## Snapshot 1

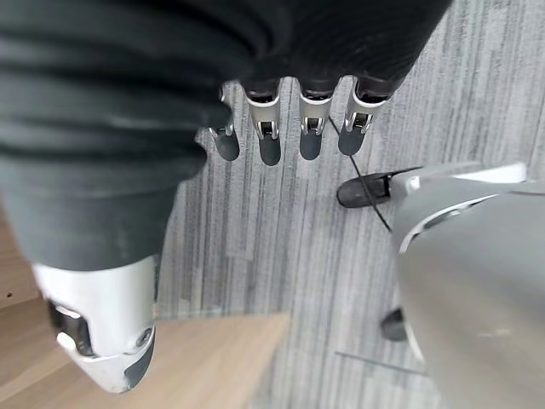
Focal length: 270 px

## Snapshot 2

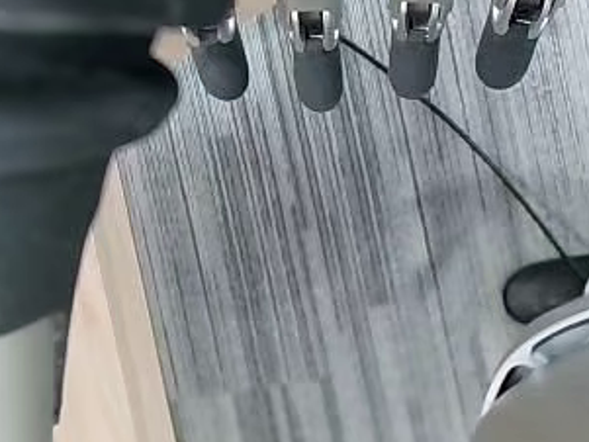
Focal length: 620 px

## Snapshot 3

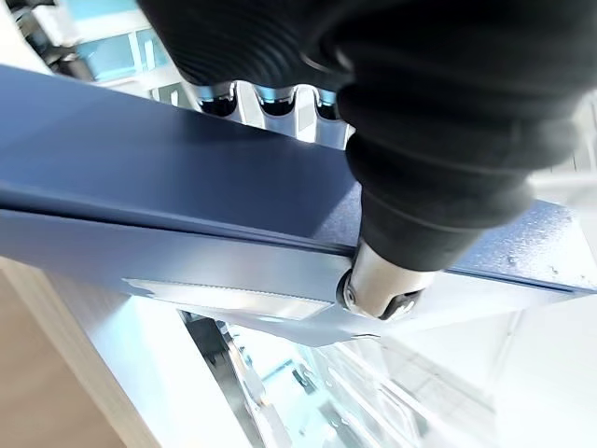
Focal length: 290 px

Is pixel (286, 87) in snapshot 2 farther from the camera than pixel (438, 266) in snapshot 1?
yes
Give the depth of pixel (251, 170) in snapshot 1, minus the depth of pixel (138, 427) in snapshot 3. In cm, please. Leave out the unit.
48.4
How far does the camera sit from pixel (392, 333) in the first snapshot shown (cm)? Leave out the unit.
60.1
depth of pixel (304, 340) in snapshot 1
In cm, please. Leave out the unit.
67.4
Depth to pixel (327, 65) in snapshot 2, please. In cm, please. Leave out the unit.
18.2
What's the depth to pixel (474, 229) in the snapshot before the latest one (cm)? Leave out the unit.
60.7
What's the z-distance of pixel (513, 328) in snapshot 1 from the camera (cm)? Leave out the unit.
10.0
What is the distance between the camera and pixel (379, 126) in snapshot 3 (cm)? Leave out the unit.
5.5
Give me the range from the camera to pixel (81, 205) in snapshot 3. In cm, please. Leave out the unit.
8.6
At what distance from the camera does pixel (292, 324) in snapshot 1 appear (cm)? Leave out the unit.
67.6
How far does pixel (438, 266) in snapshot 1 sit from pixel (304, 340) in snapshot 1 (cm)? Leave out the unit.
60.2
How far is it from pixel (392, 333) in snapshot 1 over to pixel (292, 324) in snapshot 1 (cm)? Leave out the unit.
22.6
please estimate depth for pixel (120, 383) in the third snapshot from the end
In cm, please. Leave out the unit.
8.0
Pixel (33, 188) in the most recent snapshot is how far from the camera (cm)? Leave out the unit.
8.3
